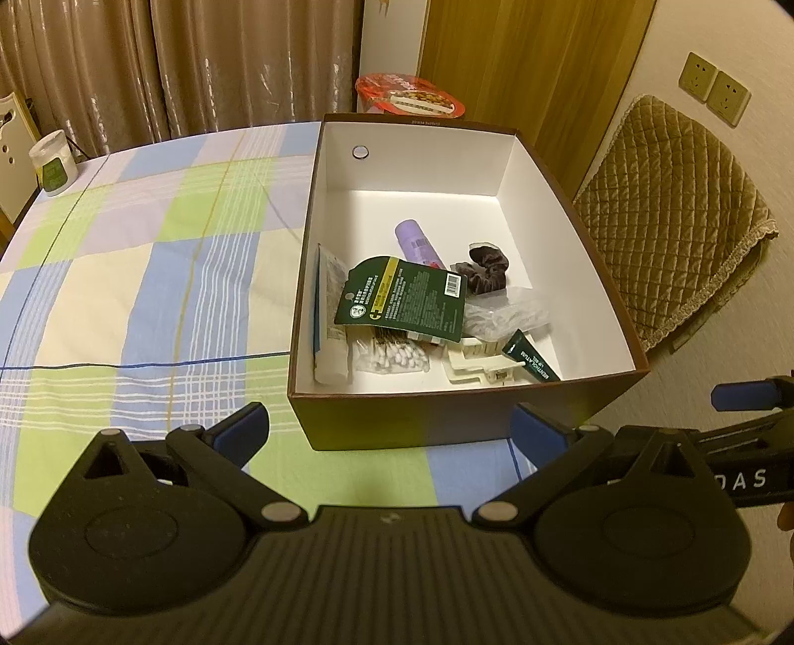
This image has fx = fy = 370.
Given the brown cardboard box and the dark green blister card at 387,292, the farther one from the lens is the brown cardboard box.
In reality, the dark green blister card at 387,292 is 109 mm wide.
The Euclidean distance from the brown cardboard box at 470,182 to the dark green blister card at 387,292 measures 243 mm.
